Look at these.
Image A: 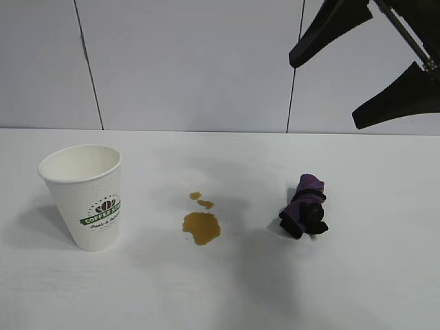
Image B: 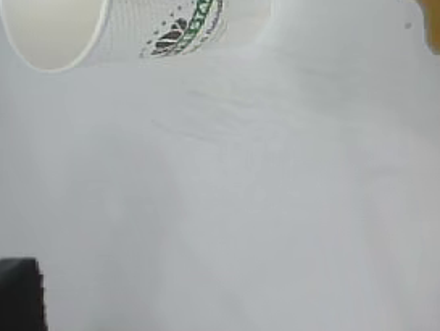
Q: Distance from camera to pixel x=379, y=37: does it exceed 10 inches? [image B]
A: Yes
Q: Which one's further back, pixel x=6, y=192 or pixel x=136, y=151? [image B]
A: Pixel x=6, y=192
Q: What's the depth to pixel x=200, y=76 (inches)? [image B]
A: 18 inches
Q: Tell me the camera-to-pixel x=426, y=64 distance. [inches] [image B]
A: 14 inches
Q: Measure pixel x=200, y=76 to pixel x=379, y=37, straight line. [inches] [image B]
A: 5 inches
